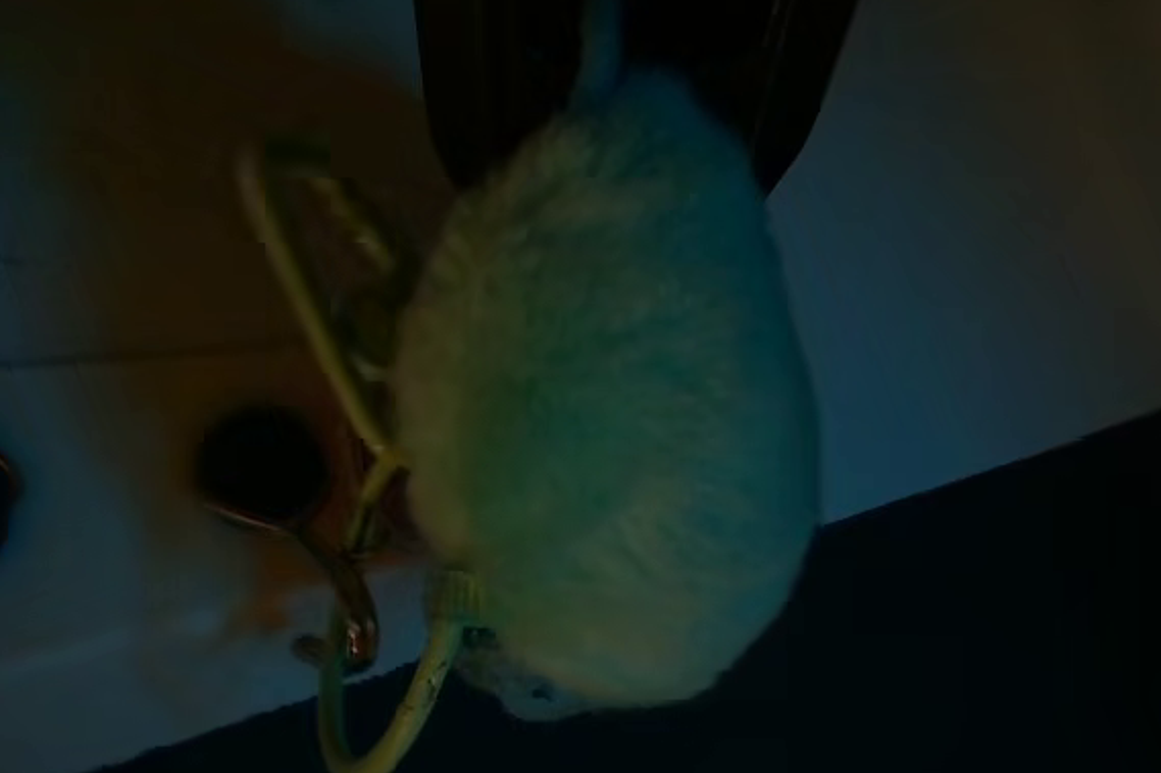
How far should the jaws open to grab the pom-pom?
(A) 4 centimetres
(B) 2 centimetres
(A) 4 centimetres
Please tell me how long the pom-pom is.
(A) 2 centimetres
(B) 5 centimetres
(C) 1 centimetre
(B) 5 centimetres
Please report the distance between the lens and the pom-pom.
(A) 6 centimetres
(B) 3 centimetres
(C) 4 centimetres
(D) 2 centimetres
(A) 6 centimetres
